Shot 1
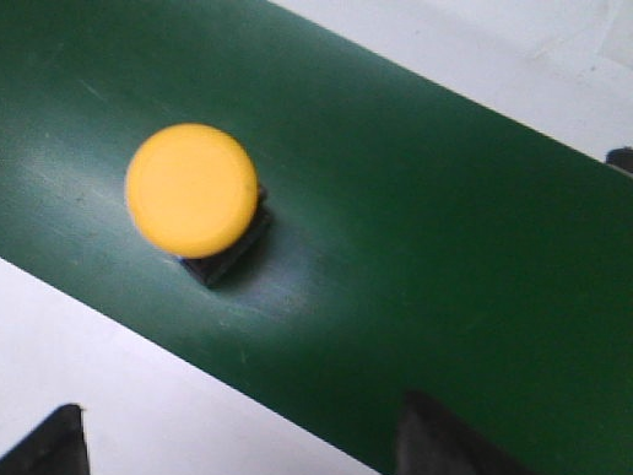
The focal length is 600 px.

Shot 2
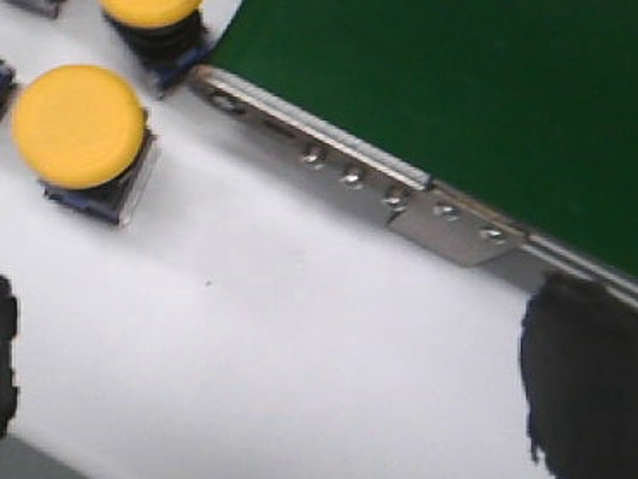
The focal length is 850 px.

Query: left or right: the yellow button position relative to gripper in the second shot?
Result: left
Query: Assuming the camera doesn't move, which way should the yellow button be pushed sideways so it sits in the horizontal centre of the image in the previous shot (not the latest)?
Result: right
